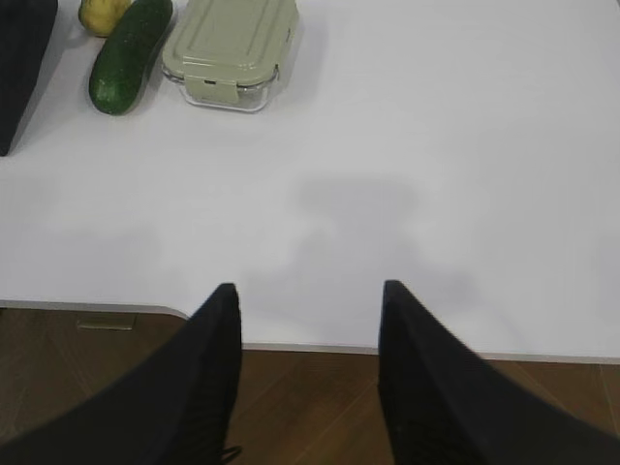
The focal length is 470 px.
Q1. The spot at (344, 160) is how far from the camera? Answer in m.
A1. Approximately 0.426 m.

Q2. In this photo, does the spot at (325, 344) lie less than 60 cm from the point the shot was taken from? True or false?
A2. true

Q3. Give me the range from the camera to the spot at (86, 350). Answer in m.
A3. About 1.110 m.

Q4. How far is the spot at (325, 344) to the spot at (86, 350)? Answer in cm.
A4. Around 96.2 cm.

